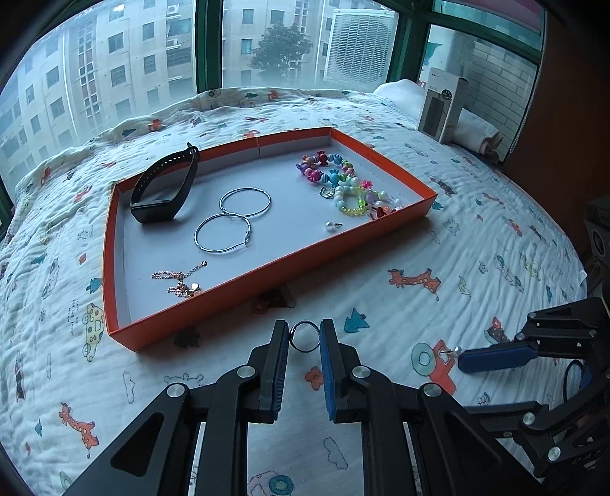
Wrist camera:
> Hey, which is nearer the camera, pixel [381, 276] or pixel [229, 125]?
pixel [381, 276]
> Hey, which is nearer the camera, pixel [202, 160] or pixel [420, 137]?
pixel [202, 160]
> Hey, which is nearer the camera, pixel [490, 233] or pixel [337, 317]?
pixel [337, 317]
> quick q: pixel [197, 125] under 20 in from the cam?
Yes
